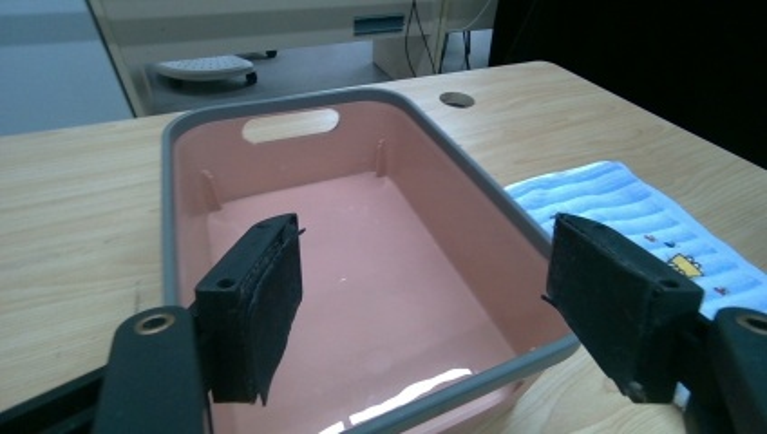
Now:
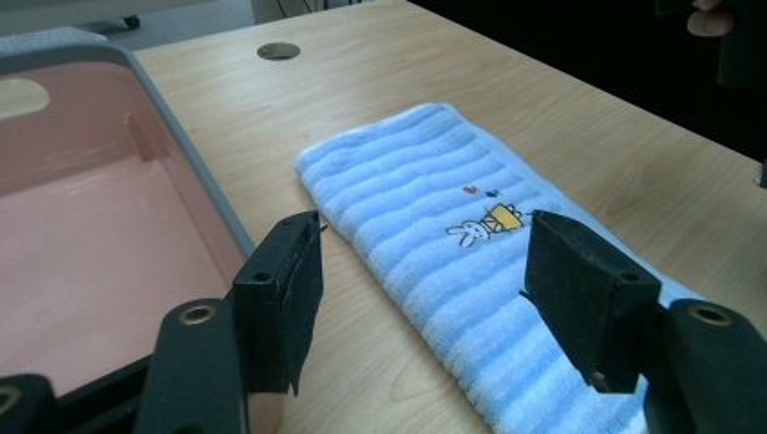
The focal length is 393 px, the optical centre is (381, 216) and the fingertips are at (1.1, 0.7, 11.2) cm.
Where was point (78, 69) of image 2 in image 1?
[363, 105]
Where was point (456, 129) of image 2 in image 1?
[632, 186]
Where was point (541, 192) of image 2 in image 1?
[717, 250]
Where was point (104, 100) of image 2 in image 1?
[369, 128]
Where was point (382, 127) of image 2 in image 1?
[567, 176]
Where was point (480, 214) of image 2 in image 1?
[663, 259]
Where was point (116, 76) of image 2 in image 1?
[387, 113]
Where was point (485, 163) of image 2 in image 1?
[660, 218]
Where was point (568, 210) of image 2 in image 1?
[745, 269]
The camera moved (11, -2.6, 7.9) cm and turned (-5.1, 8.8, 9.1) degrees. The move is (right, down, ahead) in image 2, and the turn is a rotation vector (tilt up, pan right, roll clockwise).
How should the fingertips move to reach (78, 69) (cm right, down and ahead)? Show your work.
Same point in image 1: (363, 105)
Lens distortion: small
Corrected for the turn = (363, 105) rotated by (5.1, -8.8, -9.1) degrees = (279, 73)
Disparity in x = 279 - 78 = 201 px
Pixels from centre = 279 - 381 = -102 px
Depth = (focal length * move right - pixels from centre * move ahead) / disparity = (393 * 11 - (-102) * 7.9) / 201 = (4323 - (-805.8)) / 201 = 5128.8 / 201 = 25.5 cm
Right of the camera ≈ -19.9 cm
Down from the camera ≈ -9.6 cm
Offset = (right, down, depth) - fingertips = (-19.9, -9.6, 25.5) - (1.1, 0.7, 11.2) = (-21.0, -10.3, 14.3) cm
Would the fingertips close on that exact spot? no
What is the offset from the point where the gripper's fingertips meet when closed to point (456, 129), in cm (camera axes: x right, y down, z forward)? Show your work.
Same point in image 1: (632, 186)
Lens distortion: small
Corrected for the turn = (632, 186) rotated by (5.1, -8.8, -9.1) degrees = (547, 122)
Disparity in x = 547 - 456 = 91 px
Pixels from centre = 547 - 381 = 166 px
Depth = (focal length * move right - pixels from centre * move ahead) / disparity = (393 * 11 - 166 * 7.9) / 91 = (4323 - 1311.4) / 91 = 3011.6 / 91 = 33.1 cm
Right of the camera = (x - centre x) * depth / focal length = (456 - 381) * 33.1 / 393 = 6.3 cm
Down from the camera = (y - centre y) * depth / focal length = (129 - 216) * 33.1 / 393 = -7.3 cm
Offset = (right, down, depth) - fingertips = (6.3, -7.3, 33.1) - (1.1, 0.7, 11.2) = (5.2, -8.0, 21.9) cm
Would the fingertips close on that exact spot? no
